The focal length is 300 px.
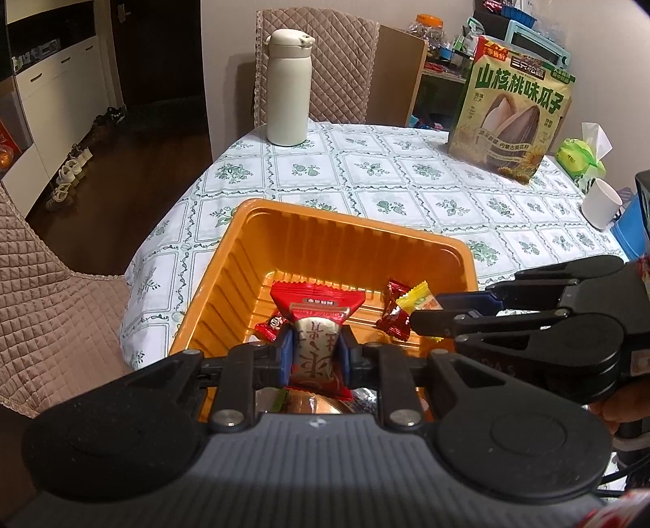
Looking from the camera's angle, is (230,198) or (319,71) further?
(319,71)

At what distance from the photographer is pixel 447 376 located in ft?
0.245

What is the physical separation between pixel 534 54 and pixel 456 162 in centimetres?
25.8

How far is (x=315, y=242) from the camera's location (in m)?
0.272

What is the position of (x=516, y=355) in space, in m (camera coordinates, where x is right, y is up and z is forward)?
(0.084, -0.042, 0.103)

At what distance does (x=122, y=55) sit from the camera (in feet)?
6.136

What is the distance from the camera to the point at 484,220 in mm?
388

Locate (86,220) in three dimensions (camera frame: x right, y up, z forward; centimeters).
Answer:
(-128.8, 20.3, 132.6)

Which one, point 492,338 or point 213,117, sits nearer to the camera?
point 492,338

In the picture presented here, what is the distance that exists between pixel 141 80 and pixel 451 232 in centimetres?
298.4

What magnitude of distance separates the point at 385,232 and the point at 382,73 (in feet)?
3.650

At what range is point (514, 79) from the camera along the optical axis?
34.7cm

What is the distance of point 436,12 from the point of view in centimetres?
90.7

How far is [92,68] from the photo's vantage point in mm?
1598

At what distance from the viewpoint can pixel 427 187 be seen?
0.424 meters

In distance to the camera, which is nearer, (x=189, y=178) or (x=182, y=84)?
(x=189, y=178)

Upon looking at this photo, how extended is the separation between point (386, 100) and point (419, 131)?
645 millimetres

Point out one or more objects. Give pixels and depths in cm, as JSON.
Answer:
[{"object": "red packet", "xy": [315, 321], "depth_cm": 13.9}, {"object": "cloth", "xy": [406, 191], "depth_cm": 41.1}]
